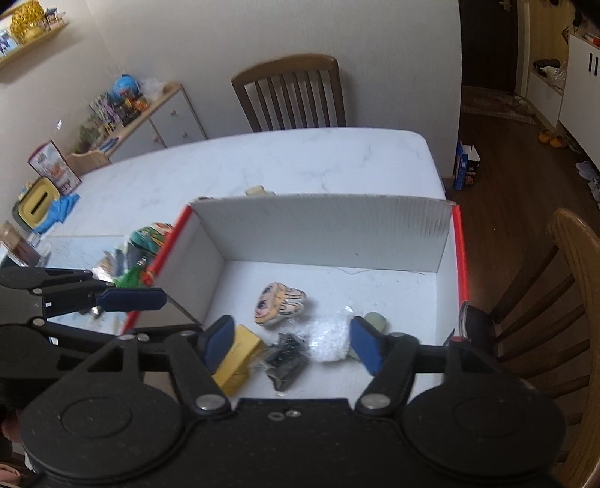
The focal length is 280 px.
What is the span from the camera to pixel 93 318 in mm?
375

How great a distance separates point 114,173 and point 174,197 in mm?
406

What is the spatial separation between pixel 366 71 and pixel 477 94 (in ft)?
5.760

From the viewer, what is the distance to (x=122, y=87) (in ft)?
3.227

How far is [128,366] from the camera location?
0.213 ft

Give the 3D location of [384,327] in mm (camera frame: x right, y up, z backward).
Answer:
(91, -72, -266)

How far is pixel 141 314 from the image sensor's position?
9.04 inches

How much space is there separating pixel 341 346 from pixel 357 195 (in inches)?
5.35

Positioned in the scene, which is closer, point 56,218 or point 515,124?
point 56,218

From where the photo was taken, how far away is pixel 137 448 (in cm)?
3.7

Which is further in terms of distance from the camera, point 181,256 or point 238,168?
point 238,168

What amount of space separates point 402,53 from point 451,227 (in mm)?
1020

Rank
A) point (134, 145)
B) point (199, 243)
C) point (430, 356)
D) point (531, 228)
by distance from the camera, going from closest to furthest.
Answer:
1. point (430, 356)
2. point (199, 243)
3. point (134, 145)
4. point (531, 228)

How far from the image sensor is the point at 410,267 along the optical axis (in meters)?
0.288

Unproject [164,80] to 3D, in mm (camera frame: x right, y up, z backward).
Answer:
(-650, 876, -1075)

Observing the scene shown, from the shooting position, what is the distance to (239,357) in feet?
0.825

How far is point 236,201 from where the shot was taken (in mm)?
275

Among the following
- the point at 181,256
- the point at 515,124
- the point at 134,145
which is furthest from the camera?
the point at 515,124

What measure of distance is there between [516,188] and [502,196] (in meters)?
0.161

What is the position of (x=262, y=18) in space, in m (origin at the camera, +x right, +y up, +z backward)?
(-0.130, 0.942, -0.803)

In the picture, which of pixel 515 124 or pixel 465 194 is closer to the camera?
pixel 465 194

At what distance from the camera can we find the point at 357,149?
0.452 meters

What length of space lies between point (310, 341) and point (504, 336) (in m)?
0.477
